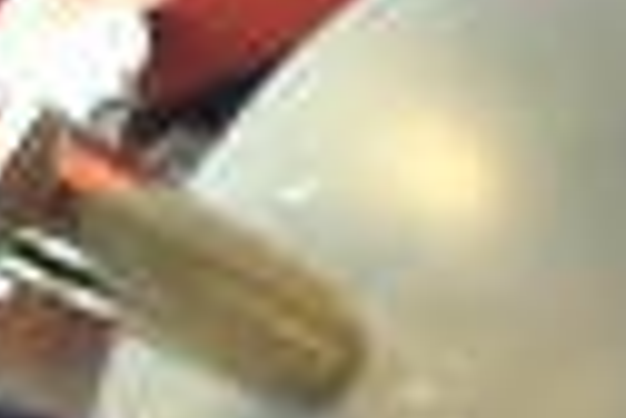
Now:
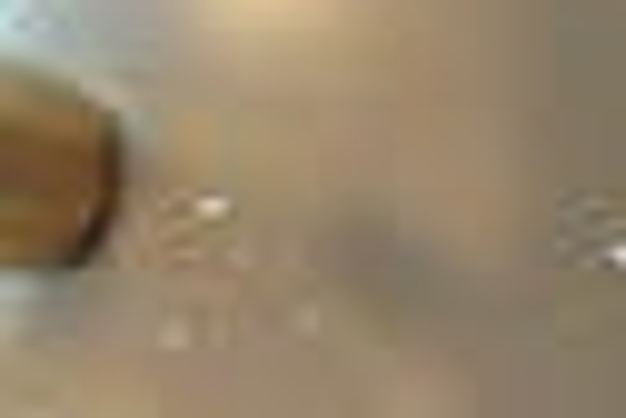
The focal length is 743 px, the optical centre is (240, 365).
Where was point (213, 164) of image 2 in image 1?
[428, 360]
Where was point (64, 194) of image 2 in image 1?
[319, 356]
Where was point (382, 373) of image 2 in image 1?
out of view
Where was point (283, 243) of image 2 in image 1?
out of view
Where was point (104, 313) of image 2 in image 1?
out of view
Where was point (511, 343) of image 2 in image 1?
out of view
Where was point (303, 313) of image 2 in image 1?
out of view
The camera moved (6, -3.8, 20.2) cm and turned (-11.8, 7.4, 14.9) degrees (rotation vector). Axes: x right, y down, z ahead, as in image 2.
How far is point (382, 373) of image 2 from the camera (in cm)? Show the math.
Match in image 1: out of view, so can't triangulate
Estimated depth ≈ 25.5 cm
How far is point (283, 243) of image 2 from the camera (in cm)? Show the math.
Match in image 1: out of view, so can't triangulate
Estimated depth ≈ 28.3 cm
